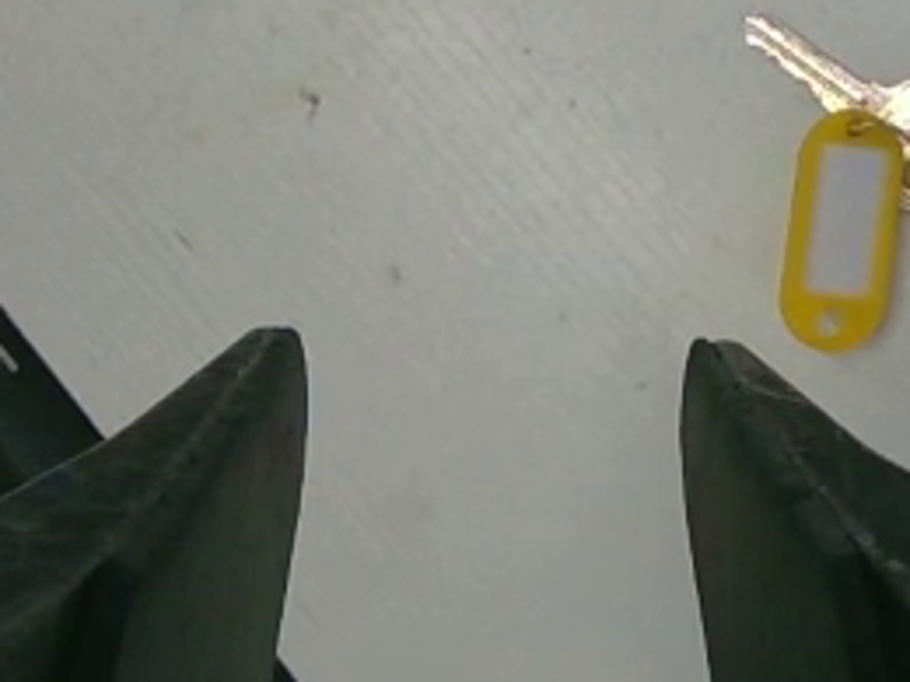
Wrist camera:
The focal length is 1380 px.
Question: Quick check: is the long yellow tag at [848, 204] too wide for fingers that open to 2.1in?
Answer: No

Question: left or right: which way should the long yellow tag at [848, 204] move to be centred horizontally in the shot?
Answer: Left

